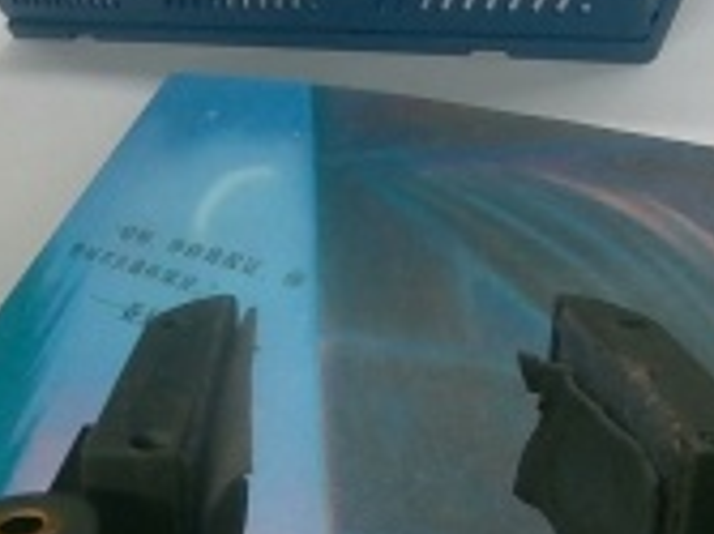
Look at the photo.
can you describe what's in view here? a flat item that looks like a book or printed cover lies on a white surface, with a bright blue strip showing a crescent moon and small dark text beside a darker grey part with teal and pinkish streaks. two dark gripper jaws come in from the bottom, and one has a ragged edge. part of a blue plastic object with slots shows along the top.
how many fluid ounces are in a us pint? 16 fluid ounces
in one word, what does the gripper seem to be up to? grasping
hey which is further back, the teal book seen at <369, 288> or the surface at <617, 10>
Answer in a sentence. That's the surface at <617, 10>.
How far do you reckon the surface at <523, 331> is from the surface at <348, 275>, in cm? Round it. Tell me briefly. Just about 4 centimetres.
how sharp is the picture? pretty blurry and low-res
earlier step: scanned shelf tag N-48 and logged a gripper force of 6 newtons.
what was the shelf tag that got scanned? the shelf tag was N-48.
